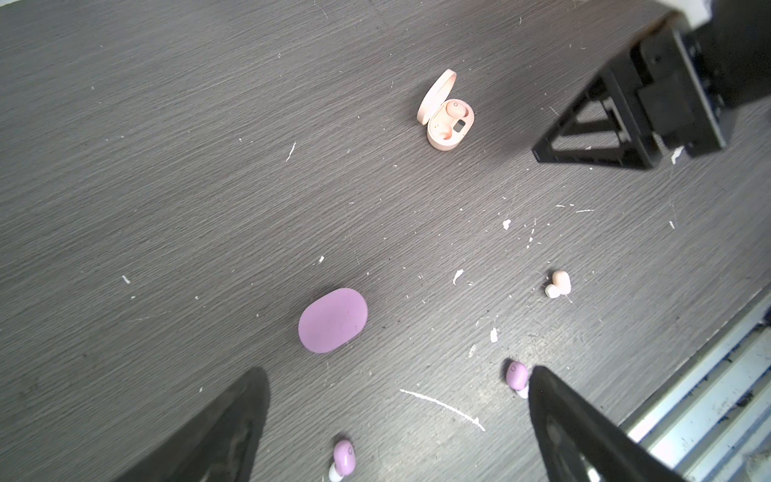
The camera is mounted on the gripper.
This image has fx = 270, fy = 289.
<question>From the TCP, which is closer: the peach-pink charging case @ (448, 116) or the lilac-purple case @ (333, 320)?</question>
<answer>The lilac-purple case.</answer>
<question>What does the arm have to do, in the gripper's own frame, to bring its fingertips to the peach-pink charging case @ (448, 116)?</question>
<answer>Right: 6.1 cm; up: 6.0 cm; forward: 24.9 cm.</answer>
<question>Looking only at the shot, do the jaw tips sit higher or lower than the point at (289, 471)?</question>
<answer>Higher.</answer>
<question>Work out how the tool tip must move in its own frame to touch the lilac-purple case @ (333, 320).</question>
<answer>Left: 4.9 cm; down: 7.6 cm; forward: 10.9 cm.</answer>
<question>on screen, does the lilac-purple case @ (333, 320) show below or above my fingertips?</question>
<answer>Above.</answer>
